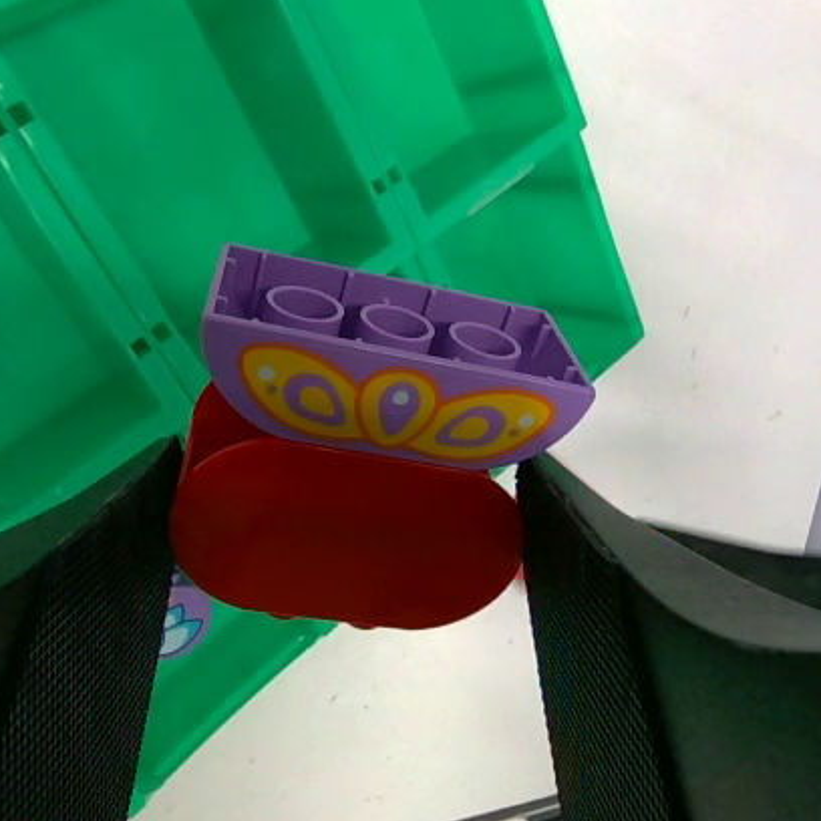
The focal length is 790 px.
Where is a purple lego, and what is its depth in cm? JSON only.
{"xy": [331, 355], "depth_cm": 10.9}
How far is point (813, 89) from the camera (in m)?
0.654
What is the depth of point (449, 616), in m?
0.147
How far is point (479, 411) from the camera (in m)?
0.118
